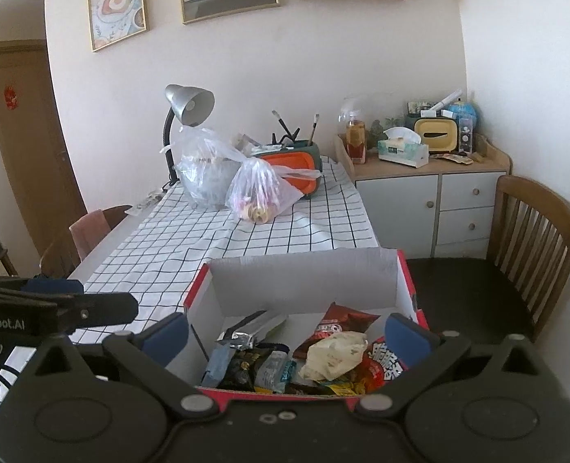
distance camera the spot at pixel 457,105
98.7 centimeters
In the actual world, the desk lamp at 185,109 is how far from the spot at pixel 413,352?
93.1 centimeters
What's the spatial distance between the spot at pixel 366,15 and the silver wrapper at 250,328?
118.1 centimeters
